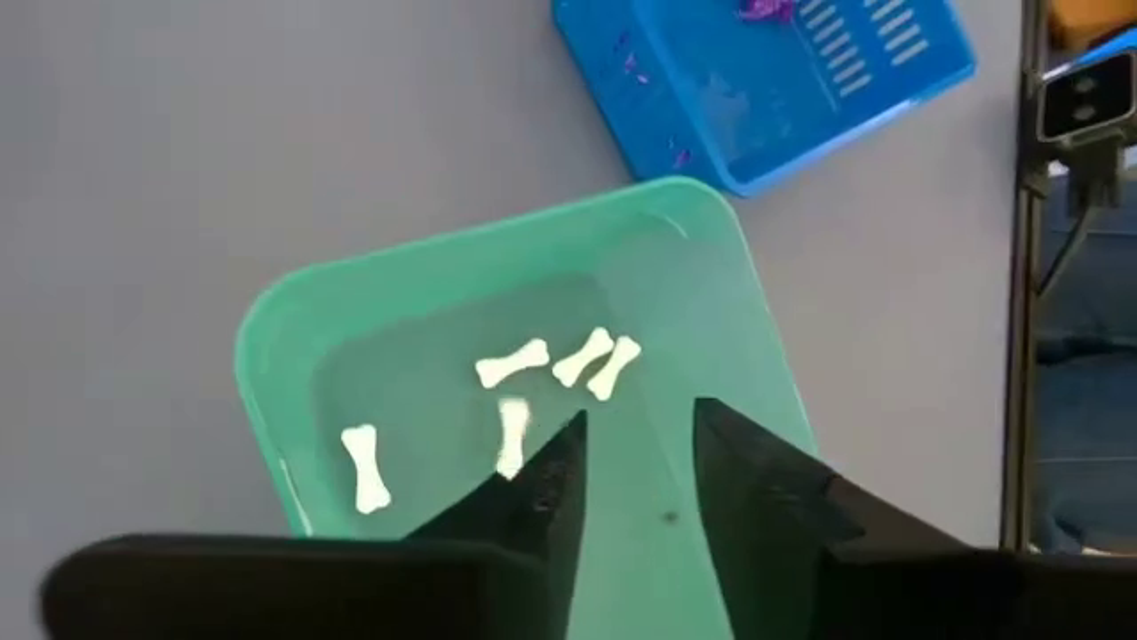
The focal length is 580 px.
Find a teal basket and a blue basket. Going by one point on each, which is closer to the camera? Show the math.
Teal basket: pixel (368, 331), depth ≈ 18.3 cm
Blue basket: pixel (732, 96), depth ≈ 25.7 cm
Depths: 18.3 < 25.7
Answer: teal basket
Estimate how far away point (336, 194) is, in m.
0.185
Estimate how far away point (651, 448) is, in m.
0.219
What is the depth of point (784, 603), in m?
0.066
